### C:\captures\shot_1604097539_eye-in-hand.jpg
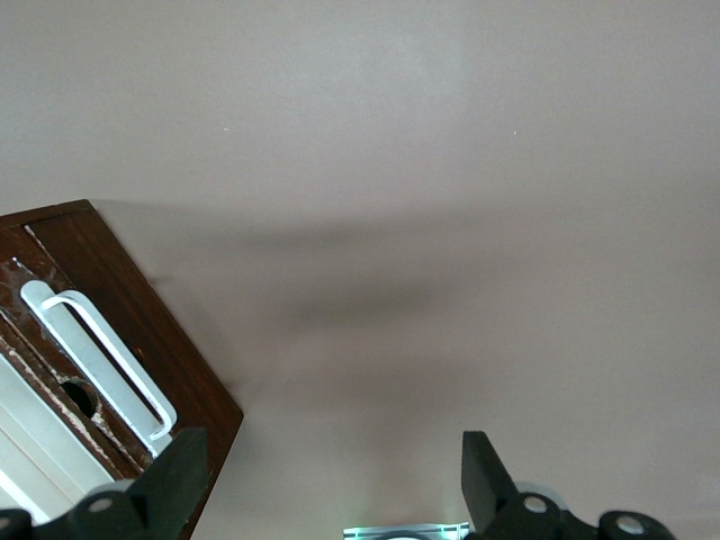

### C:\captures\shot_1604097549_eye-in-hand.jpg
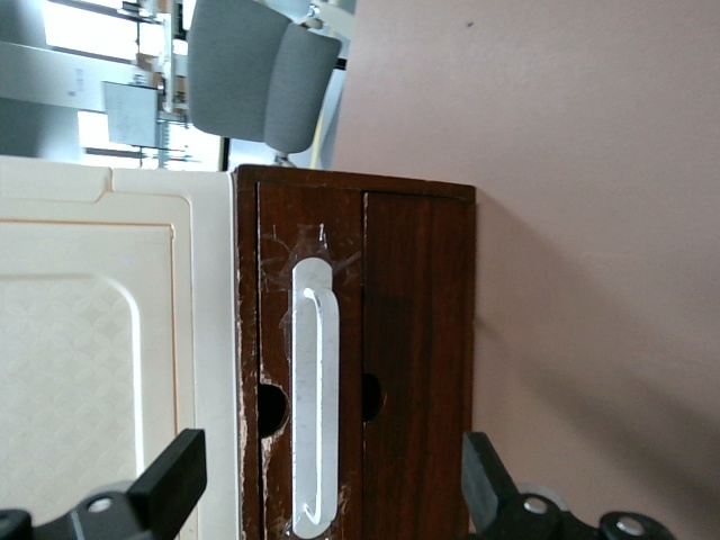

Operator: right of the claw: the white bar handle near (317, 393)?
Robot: no
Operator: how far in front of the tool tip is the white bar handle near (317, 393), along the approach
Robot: 0.144 m
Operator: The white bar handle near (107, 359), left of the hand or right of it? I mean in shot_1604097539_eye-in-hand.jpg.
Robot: left
